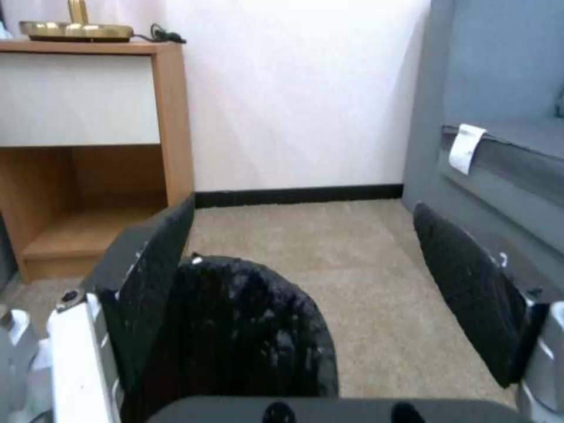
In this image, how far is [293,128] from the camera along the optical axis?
1.037 metres

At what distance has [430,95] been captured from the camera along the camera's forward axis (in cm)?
96.9

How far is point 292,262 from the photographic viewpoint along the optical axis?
839 mm

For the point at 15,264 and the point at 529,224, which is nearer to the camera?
the point at 529,224

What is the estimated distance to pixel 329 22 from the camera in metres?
0.948

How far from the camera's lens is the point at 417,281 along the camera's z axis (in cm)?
78.9

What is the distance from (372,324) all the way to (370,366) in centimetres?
9.8

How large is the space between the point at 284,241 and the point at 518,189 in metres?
0.597

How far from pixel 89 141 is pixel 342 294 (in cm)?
66.2

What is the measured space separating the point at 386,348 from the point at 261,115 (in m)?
0.680

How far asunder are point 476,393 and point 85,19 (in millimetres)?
1045

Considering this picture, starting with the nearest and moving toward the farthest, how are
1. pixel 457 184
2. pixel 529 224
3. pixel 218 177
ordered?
pixel 529 224 → pixel 457 184 → pixel 218 177

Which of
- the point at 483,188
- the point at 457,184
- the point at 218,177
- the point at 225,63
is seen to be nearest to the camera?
the point at 483,188

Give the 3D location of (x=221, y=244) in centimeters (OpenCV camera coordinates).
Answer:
(-18.7, 8.1, 89.9)

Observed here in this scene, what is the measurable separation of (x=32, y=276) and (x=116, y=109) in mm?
418

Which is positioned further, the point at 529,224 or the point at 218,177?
the point at 218,177

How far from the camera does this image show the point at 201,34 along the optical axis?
35.91 inches

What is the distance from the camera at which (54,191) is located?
84.0cm

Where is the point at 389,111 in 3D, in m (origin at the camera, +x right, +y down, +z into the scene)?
(0.398, -0.272, 1.063)

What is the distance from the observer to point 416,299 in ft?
2.416

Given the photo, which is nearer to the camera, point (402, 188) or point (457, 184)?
point (457, 184)

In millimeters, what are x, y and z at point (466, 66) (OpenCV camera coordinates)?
(573, -333, 890)

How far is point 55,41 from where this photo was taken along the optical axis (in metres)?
0.622
